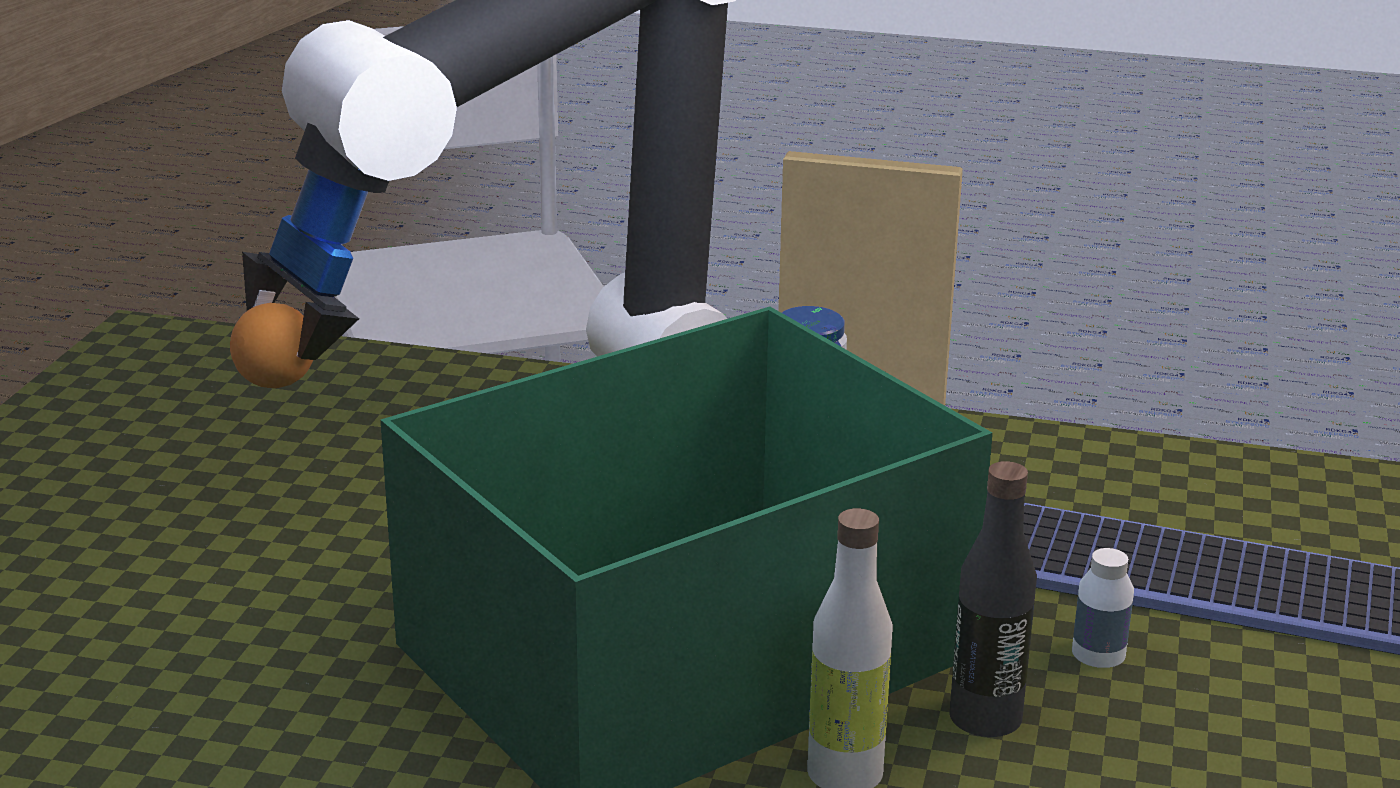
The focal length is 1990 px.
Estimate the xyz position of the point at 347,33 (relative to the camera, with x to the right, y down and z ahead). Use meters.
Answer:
(-0.305, -0.312, 1.722)

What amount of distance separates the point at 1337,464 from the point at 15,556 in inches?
51.32

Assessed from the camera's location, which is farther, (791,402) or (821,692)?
(791,402)

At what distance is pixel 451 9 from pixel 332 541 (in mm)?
512

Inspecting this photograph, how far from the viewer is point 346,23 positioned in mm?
1749

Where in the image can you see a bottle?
(1103, 610)

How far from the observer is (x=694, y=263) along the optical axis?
6.473 ft

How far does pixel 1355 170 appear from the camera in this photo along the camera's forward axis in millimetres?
5170

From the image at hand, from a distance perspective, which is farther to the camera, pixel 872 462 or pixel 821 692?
pixel 872 462

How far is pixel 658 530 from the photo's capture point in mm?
1854

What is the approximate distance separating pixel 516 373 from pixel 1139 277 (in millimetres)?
2636

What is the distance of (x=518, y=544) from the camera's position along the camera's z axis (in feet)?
4.84

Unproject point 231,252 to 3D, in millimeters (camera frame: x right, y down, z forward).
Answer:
(-1085, -328, 4611)

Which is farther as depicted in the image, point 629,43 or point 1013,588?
point 629,43

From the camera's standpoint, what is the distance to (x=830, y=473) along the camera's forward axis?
1.82m

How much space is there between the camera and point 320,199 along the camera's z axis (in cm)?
172.9

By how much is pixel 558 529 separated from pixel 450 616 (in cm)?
19.2

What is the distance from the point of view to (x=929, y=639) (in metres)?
1.67
